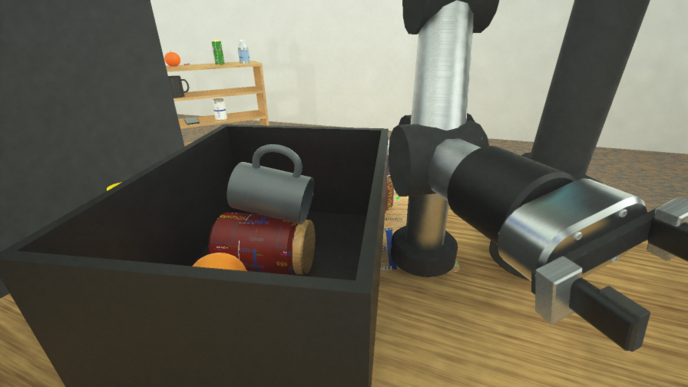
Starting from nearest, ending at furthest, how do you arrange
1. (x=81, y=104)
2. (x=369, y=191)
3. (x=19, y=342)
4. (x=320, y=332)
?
1. (x=320, y=332)
2. (x=19, y=342)
3. (x=369, y=191)
4. (x=81, y=104)

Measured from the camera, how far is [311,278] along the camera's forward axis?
24.0 centimetres

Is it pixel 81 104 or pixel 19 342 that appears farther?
pixel 81 104

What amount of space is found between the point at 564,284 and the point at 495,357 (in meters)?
0.24

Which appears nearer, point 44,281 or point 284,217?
point 44,281

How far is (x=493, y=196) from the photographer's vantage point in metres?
0.24

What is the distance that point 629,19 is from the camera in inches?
13.83

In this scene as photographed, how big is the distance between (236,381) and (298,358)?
0.230 feet

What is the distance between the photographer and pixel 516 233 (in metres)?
0.21

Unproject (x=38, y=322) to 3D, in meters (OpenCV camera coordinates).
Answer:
(-0.266, 0.113, 0.295)

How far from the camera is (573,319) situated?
16.49 inches

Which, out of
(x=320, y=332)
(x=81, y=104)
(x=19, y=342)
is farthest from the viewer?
(x=81, y=104)

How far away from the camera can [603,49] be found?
36.6 cm

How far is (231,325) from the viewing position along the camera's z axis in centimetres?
26.0

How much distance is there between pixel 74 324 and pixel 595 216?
399 millimetres

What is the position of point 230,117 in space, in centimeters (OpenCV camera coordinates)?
(-72.9, -49.2, 218.1)

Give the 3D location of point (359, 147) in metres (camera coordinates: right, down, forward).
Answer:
(0.027, -0.081, 0.589)

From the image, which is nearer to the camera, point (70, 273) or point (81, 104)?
point (70, 273)

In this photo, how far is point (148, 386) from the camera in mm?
314

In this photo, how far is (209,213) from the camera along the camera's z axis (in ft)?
1.85

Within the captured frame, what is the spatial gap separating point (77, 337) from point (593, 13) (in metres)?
0.59

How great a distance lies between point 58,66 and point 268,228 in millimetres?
565

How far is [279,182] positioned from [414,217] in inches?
7.65
